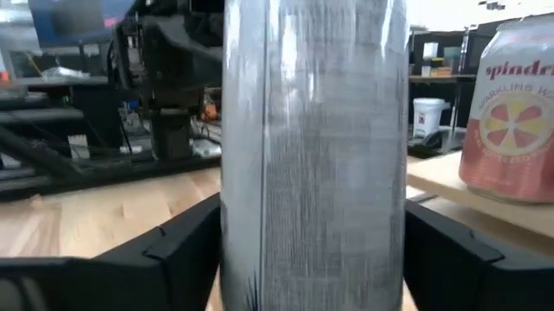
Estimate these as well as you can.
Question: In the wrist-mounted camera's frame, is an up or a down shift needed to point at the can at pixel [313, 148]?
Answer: Up.

